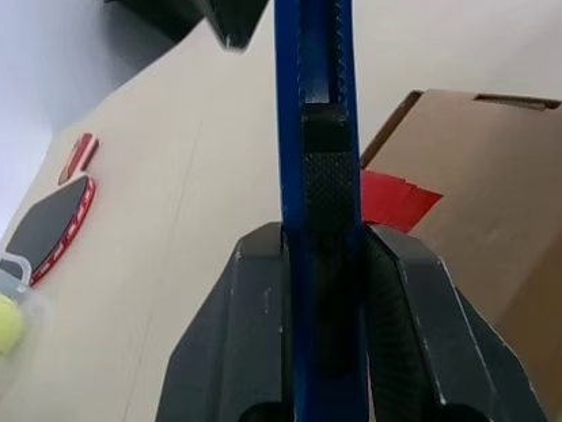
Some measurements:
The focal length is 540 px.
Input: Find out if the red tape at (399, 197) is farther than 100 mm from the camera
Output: Yes.
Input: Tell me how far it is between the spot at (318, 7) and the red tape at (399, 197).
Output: Roughly 90 mm.
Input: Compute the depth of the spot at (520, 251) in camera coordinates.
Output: Roughly 139 mm.
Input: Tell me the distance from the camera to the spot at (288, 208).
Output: Roughly 94 mm.
